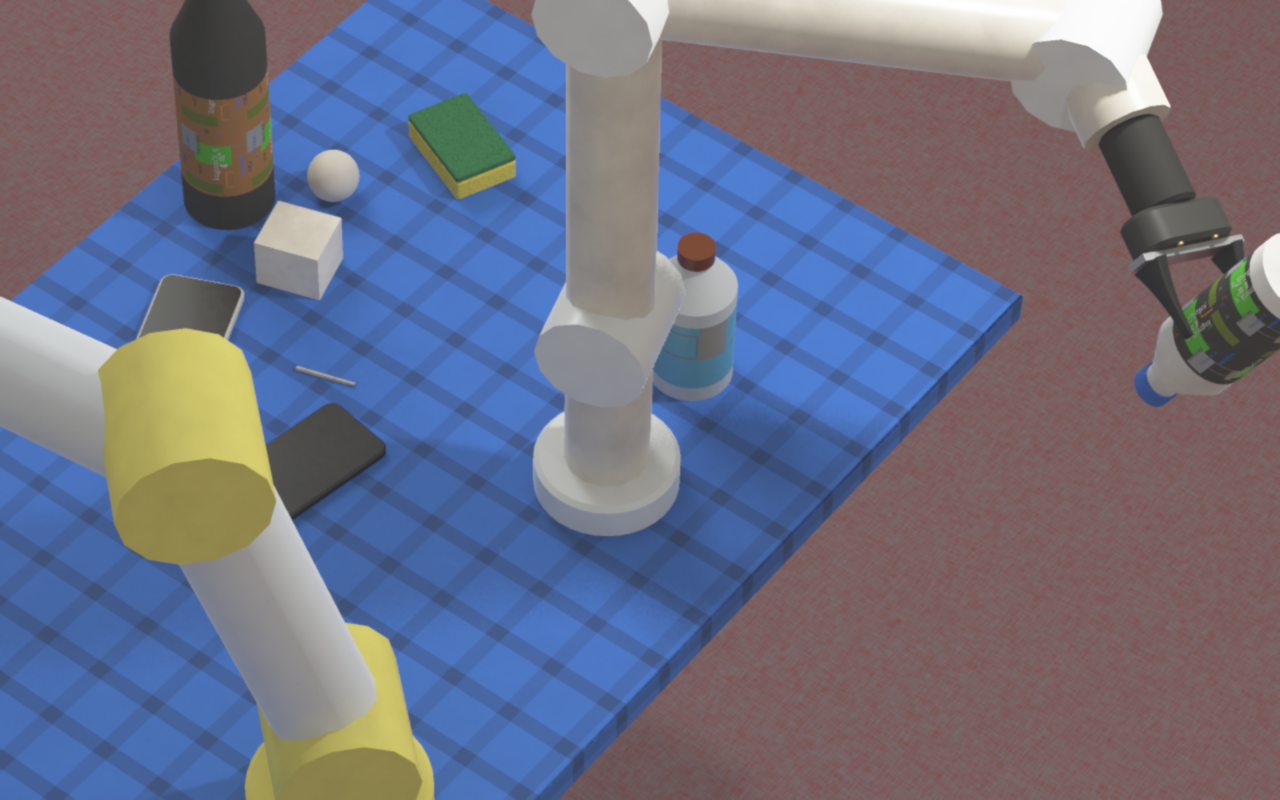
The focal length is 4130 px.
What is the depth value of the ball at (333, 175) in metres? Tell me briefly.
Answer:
Maybe 3.38 metres.
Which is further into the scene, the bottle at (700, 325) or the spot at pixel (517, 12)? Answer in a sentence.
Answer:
My answer is the spot at pixel (517, 12).
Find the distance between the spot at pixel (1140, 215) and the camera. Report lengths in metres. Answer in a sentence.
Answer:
I'd say 2.86 metres.
